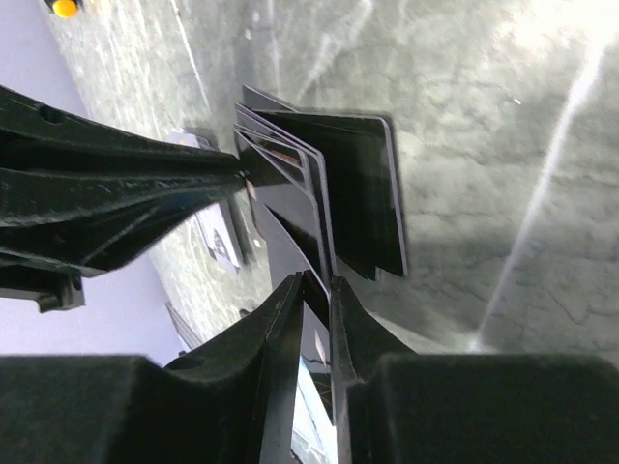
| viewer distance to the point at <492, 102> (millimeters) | 90 |
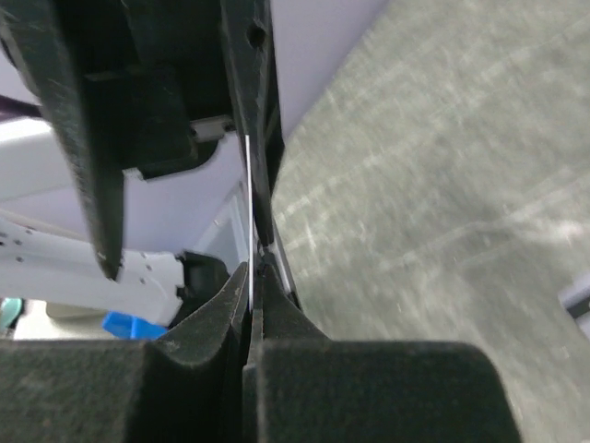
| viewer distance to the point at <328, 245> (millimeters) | 489 |
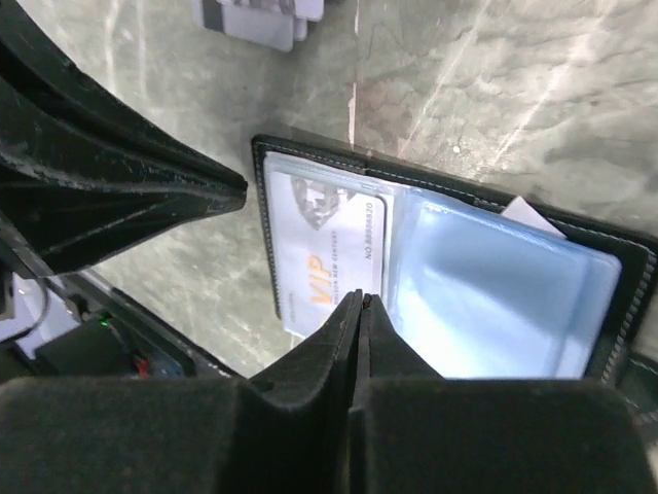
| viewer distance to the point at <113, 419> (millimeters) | 33 |
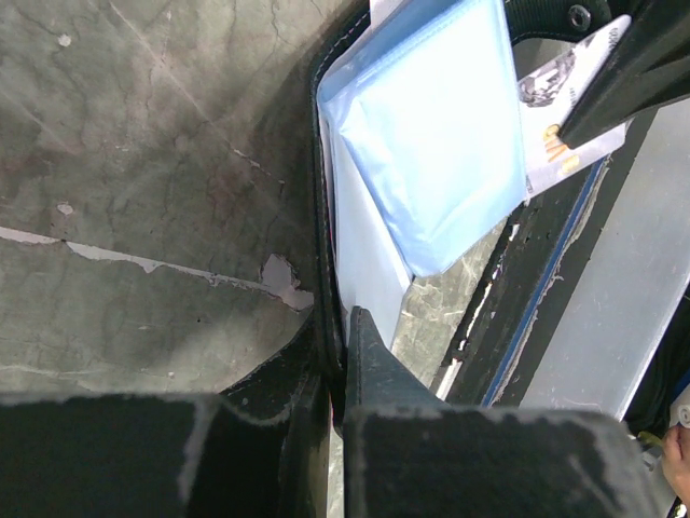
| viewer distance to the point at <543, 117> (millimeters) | 179 |
